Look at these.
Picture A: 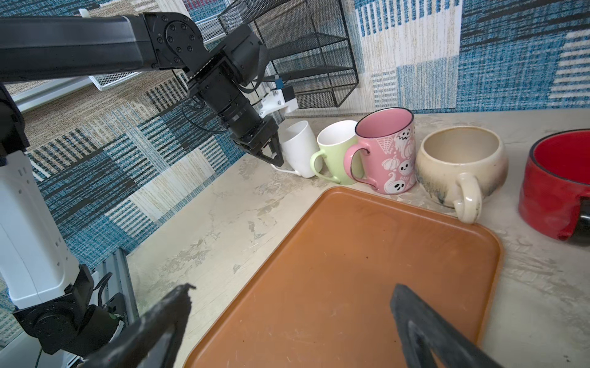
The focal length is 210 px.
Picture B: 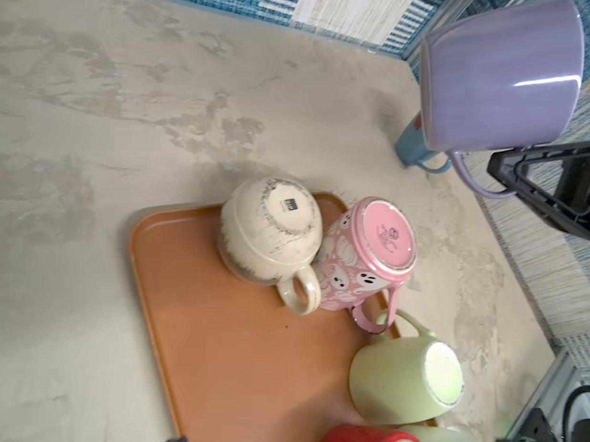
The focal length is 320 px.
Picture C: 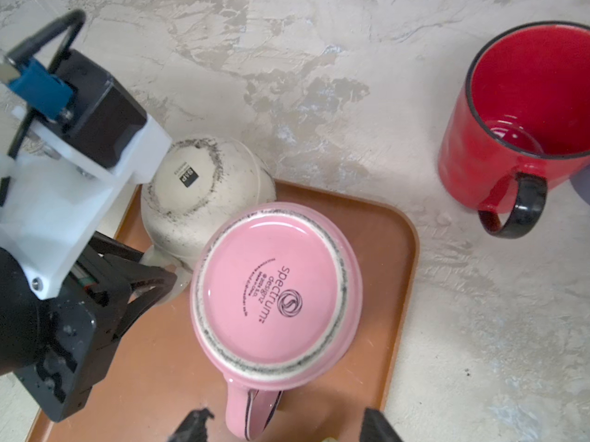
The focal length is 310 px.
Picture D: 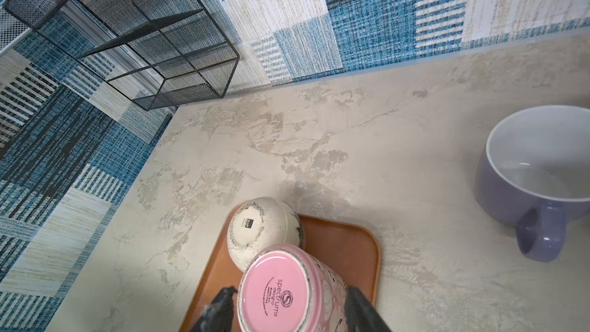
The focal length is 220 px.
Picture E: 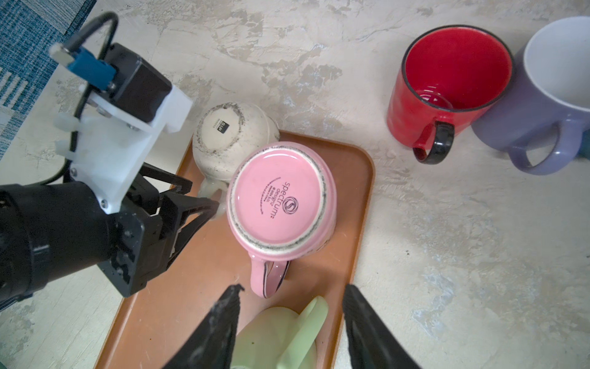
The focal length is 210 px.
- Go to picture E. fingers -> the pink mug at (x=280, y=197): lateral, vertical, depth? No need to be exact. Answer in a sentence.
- The end effector reaches the pink mug at (x=280, y=197) with its fingertips after moving 6 mm to the left, 8 mm up and 72 mm forward.
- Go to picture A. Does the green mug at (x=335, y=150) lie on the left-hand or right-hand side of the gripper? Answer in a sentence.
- Relative to the end effector, the green mug at (x=335, y=150) falls on the right.
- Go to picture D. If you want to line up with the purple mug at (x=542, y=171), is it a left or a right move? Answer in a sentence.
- Aligning the TCP with the purple mug at (x=542, y=171) requires a shift to the right.
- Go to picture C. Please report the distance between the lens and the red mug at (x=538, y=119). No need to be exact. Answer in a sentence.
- The estimated depth of the red mug at (x=538, y=119) from the camera is 241 mm.
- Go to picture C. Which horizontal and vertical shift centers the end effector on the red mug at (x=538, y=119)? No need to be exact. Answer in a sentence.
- In the wrist camera view, aligning the jaws with the red mug at (x=538, y=119) takes a move of 199 mm to the right and 66 mm up.
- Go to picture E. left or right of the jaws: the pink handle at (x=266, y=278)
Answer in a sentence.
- To reach the pink handle at (x=266, y=278), the hand has to go left.
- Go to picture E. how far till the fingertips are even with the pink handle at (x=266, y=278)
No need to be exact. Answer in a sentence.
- The axial distance from the jaws to the pink handle at (x=266, y=278) is 61 mm.
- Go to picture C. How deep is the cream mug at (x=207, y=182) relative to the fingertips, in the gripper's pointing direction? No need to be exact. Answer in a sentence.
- The forward offset of the cream mug at (x=207, y=182) from the gripper's fingertips along the gripper's pointing direction is 138 mm.
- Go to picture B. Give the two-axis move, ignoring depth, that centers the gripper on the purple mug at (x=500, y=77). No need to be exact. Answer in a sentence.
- The alignment correction needed for the purple mug at (x=500, y=77) in the tool frame is 102 mm to the right and 86 mm up.
